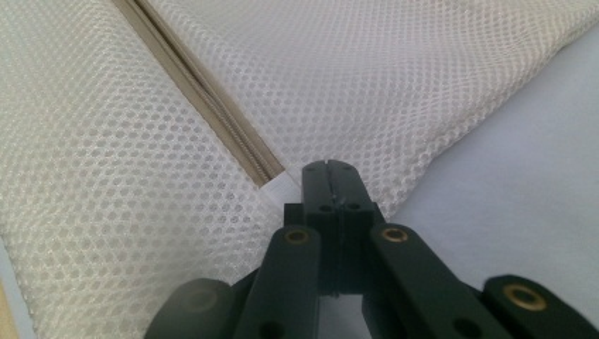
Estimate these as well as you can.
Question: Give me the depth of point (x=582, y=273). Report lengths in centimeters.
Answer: Somewhere near 10.0 centimeters.

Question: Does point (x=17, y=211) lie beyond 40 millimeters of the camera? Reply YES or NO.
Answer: YES

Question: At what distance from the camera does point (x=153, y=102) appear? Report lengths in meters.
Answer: It's about 0.100 meters away.

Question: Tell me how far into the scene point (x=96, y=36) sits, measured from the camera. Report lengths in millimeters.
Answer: Approximately 118 millimeters.

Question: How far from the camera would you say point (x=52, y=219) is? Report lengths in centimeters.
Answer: It's 8.2 centimeters away.

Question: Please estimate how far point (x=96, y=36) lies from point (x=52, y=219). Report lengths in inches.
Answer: It comes to 3.0 inches.

